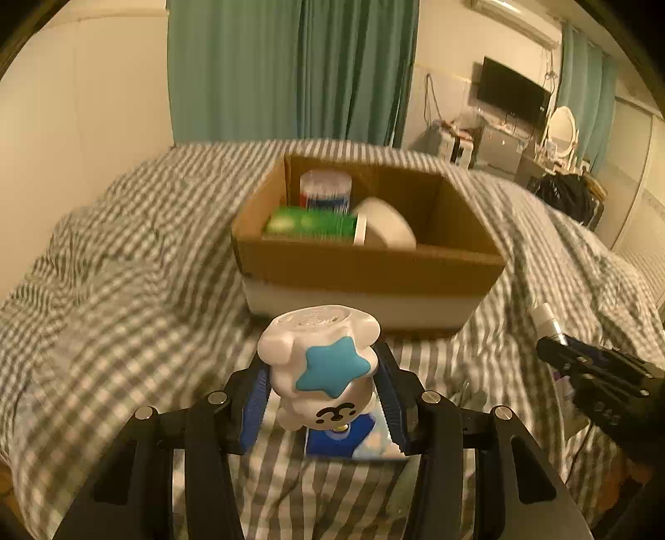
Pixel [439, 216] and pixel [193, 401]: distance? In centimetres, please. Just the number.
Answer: 33.9
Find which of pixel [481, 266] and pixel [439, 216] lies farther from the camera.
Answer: pixel [439, 216]
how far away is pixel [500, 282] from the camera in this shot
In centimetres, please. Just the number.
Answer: 30.2
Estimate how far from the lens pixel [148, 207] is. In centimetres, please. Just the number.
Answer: 33.7
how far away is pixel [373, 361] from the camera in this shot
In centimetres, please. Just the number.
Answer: 9.9
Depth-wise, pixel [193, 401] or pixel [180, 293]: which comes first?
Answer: pixel [193, 401]
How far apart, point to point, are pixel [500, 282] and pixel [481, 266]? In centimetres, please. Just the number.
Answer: 18.7
